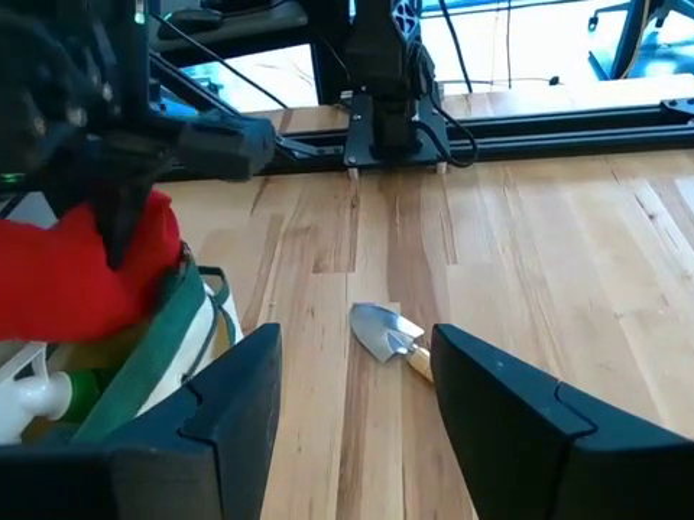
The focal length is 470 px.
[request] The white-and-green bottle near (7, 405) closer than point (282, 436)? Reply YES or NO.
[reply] YES
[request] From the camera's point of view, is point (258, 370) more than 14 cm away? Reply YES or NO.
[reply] NO
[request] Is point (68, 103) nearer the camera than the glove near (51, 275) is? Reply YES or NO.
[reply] YES
